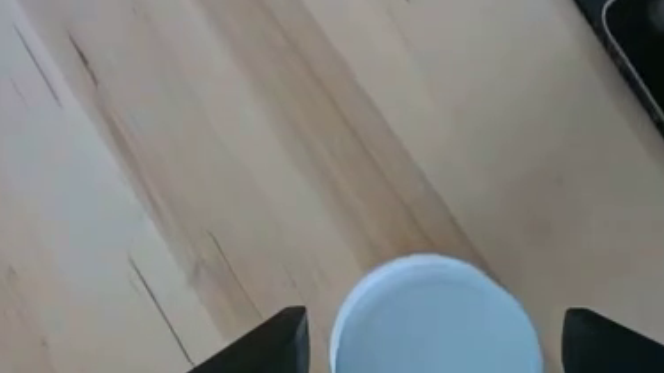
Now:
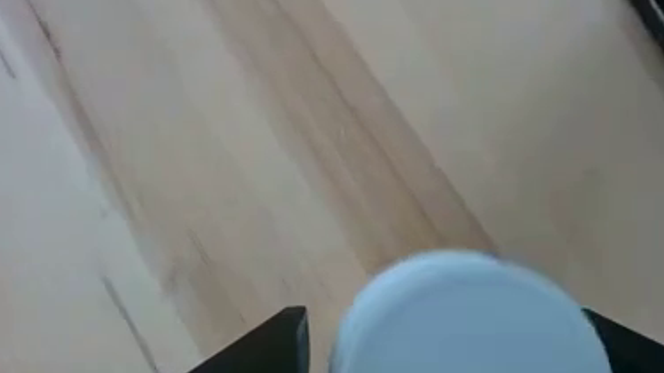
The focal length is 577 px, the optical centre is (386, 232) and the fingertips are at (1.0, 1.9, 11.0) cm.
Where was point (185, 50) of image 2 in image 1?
[203, 74]
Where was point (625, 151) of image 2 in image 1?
[586, 161]
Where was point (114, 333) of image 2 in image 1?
[148, 320]
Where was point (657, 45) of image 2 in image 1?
[615, 66]
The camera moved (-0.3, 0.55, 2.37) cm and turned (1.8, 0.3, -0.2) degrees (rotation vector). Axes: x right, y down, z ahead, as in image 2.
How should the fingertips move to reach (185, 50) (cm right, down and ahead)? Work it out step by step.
Match in image 1: (203, 74)
Lens distortion: small
With the camera's turn undone = (203, 74) rotated by (-1.8, -0.3, 0.2) degrees = (202, 92)
Disparity in y = 92 - 50 = 42 px
Pixels from centre = 92 - 232 = -140 px
Depth = (focal length * move down - pixels from centre * move ahead) / disparity = (577 * 0.55 - (-140) * 2.37) / 42 = (317.35 - (-331.8)) / 42 = 649.15 / 42 = 15.5 cm
Right of the camera = (x - centre x) * depth / focal length = (185 - 386) * 15.5 / 577 = -5.4 cm
Down from the camera = (y - centre y) * depth / focal length = (50 - 232) * 15.5 / 577 = -4.9 cm
From the fingertips = (right, down, depth) - fingertips = (-5.4, -4.9, 15.5) - (1.0, 1.9, 11.0) = (-6.4, -6.8, 4.5) cm
Would the fingertips close on that exact spot? no
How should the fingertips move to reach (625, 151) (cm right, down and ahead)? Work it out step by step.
Match in image 1: (586, 161)
Lens distortion: small
With the camera's turn undone = (586, 161) rotated by (-1.8, -0.3, 0.2) degrees = (582, 180)
Disparity in x = 582 - 625 = -43 px
Pixels from centre = 582 - 386 = 196 px
Depth = (focal length * move right - pixels from centre * move ahead) / disparity = (577 * (-0.3) - 196 * 2.37) / (-43) = (-173.1 - 464.52) / (-43) = -637.62 / (-43) = 14.8 cm
Right of the camera = (x - centre x) * depth / focal length = (625 - 386) * 14.8 / 577 = 6.1 cm
Down from the camera = (y - centre y) * depth / focal length = (151 - 232) * 14.8 / 577 = -2.1 cm
From the fingertips = (right, down, depth) - fingertips = (6.1, -2.1, 14.8) - (1.0, 1.9, 11.0) = (5.1, -4.0, 3.8) cm
Would the fingertips close on that exact spot? no
